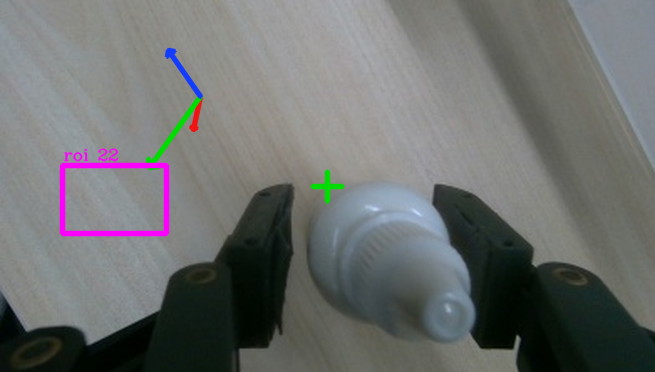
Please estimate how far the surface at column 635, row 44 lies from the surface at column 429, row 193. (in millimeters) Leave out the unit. 94
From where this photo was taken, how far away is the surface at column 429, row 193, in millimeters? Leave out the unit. 128
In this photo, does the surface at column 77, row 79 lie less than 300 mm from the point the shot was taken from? yep
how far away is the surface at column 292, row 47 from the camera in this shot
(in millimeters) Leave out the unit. 123
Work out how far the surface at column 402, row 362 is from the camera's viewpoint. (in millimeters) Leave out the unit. 130
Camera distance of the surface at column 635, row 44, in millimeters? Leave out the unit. 132
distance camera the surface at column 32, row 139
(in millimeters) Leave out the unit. 119
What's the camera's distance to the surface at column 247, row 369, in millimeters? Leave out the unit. 125
